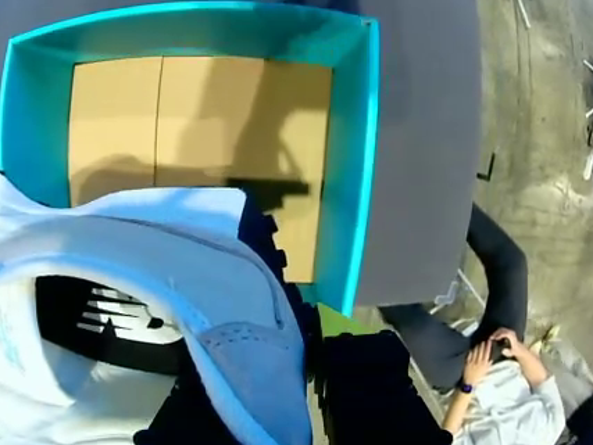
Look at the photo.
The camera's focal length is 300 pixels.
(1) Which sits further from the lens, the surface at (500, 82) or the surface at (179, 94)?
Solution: The surface at (500, 82)
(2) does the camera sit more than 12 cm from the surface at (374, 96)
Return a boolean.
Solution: True
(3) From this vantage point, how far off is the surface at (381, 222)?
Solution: 38.6 cm
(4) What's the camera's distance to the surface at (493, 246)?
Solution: 94.0 cm
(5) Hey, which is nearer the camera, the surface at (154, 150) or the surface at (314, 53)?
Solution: The surface at (314, 53)
